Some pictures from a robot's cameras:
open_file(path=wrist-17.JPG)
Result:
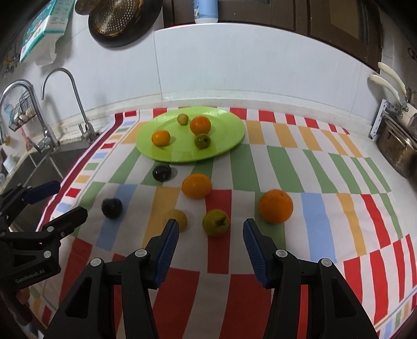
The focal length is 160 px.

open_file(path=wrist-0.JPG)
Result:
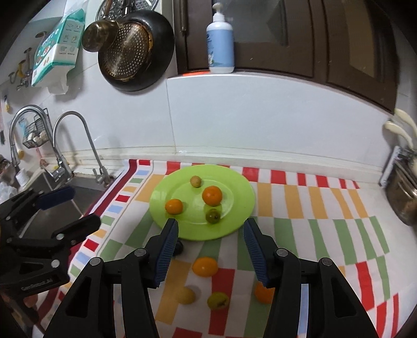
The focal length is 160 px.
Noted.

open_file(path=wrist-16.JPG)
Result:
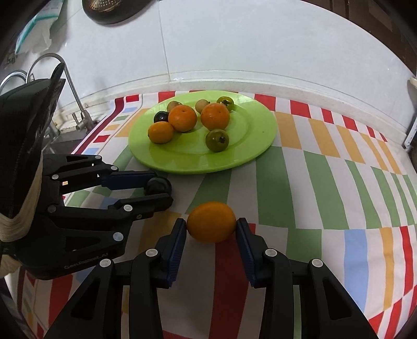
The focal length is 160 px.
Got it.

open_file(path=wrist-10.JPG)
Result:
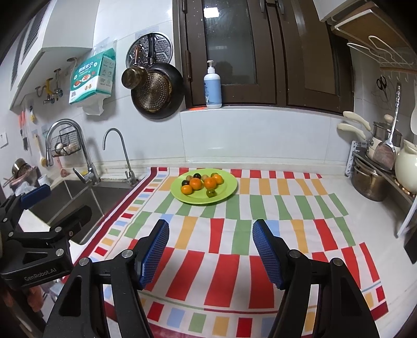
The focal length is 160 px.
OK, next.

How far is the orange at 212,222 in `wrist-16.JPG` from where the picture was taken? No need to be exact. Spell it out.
Eleven centimetres
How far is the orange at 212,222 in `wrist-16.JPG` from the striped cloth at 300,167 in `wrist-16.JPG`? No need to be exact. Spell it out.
Fourteen centimetres
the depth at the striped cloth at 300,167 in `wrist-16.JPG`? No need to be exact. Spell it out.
Eighteen centimetres
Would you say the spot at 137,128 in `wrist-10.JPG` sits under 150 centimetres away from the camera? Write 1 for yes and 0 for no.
1
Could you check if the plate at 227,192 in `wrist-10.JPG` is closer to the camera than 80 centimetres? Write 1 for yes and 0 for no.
1
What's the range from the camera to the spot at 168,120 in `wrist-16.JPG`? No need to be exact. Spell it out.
Twenty-one centimetres
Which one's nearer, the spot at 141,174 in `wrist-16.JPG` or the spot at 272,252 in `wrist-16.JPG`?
The spot at 272,252 in `wrist-16.JPG`
